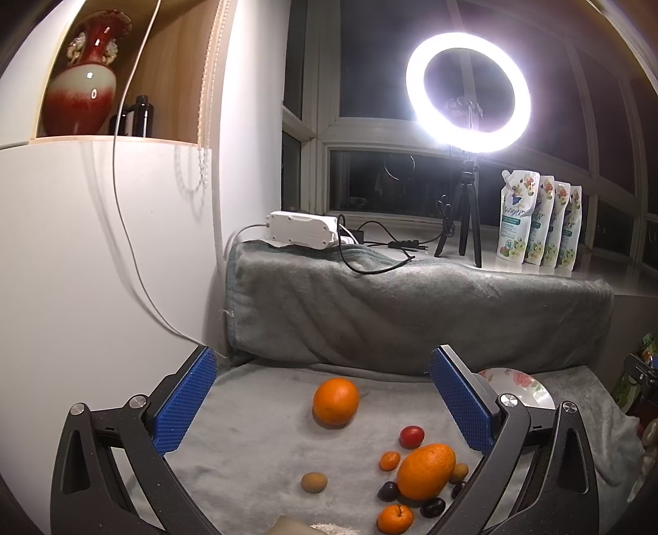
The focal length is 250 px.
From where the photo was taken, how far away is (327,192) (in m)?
1.098

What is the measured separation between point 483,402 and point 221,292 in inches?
17.66

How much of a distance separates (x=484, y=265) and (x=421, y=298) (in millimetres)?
210

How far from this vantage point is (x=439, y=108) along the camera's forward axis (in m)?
0.377

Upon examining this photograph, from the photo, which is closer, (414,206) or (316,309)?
(316,309)

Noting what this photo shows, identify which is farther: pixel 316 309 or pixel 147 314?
pixel 316 309

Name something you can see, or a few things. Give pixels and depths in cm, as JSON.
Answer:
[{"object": "grey blanket", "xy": [255, 445], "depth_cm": 27.2}]

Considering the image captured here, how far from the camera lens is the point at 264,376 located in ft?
1.338

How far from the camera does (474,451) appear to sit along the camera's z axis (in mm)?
237

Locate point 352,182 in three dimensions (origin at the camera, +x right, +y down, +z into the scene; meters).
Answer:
(0.131, -0.422, 1.108)

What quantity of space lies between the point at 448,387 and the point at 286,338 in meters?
0.365

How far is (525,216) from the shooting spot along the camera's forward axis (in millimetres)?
435

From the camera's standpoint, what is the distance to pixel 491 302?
1.088 feet

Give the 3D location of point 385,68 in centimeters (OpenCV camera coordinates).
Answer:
(27.9, -93.4, 84.2)

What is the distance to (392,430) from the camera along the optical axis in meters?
0.300

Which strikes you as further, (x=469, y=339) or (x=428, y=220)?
(x=428, y=220)

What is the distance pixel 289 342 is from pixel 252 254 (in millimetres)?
166

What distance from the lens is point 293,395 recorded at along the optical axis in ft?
1.218
